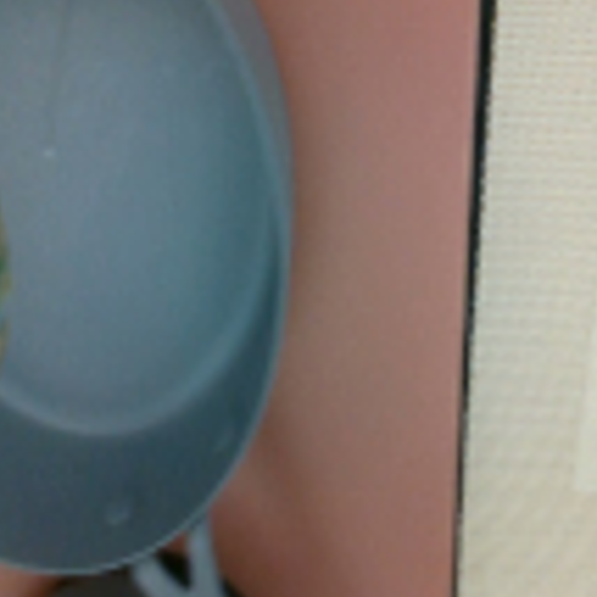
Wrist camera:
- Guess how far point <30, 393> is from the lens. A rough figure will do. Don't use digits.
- nineteen centimetres
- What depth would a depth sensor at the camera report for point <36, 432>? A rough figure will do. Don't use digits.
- nineteen centimetres
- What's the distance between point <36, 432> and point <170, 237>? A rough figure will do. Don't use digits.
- six centimetres
